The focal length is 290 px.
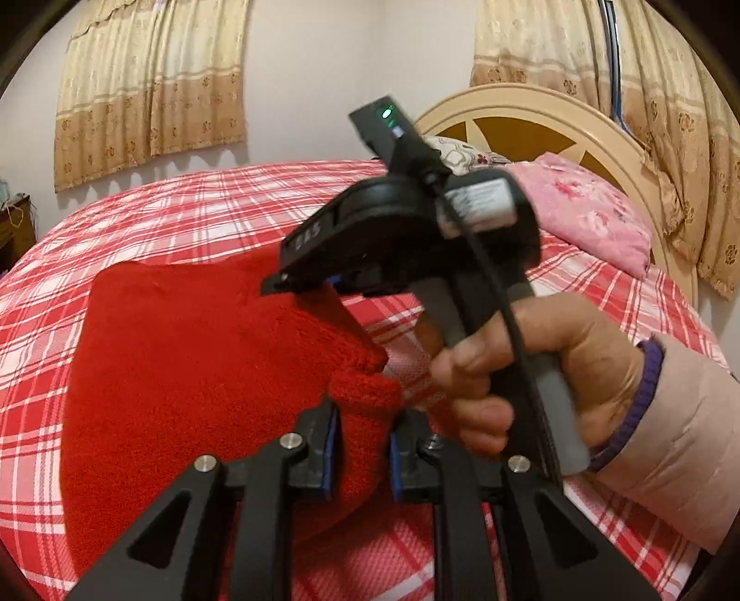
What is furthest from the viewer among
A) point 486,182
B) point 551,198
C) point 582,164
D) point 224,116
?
point 224,116

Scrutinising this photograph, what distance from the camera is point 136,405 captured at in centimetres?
9.1

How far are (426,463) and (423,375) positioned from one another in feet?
0.421

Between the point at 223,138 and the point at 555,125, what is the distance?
188.7 cm

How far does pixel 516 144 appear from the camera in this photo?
0.931 metres

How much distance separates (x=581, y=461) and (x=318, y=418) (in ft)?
0.377

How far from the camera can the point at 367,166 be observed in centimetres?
105.7

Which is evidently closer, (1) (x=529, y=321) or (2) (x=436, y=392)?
(1) (x=529, y=321)

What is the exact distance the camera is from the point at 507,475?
2.29 inches

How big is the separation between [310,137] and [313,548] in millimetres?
2260

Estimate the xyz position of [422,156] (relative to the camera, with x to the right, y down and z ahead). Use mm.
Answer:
(24, -62, 97)

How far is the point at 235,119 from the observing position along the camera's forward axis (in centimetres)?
141.5

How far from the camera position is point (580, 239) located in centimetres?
49.5

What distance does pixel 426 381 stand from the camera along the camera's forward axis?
0.623ft

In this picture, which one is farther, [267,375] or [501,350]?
[267,375]

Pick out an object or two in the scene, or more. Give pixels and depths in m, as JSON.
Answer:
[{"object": "red knitted garment", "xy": [194, 351], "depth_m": 0.123}, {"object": "cream headboard", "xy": [555, 111], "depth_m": 0.699}, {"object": "pink pillow", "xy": [592, 217], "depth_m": 0.468}]

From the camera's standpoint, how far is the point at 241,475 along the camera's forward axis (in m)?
0.063

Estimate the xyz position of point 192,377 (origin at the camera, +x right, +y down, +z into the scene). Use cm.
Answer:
(-7.8, 2.9, 11.1)
